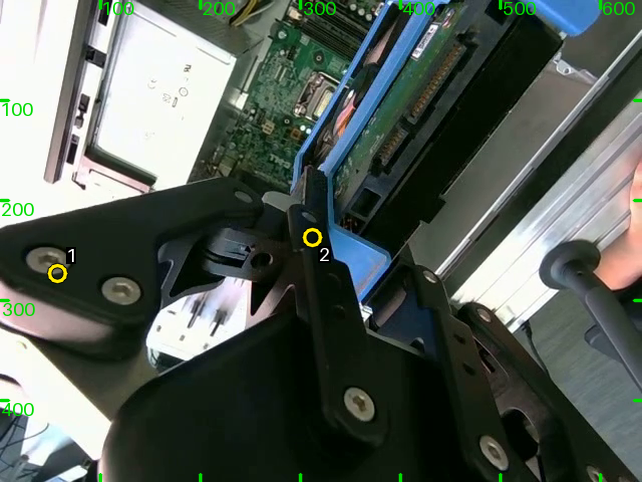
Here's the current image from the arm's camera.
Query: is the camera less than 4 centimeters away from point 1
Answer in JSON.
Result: {"result": false}
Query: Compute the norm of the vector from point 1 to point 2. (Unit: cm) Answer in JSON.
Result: {"result_cm": 5.9}
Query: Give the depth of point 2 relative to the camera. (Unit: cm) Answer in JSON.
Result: {"result_cm": 10.7}
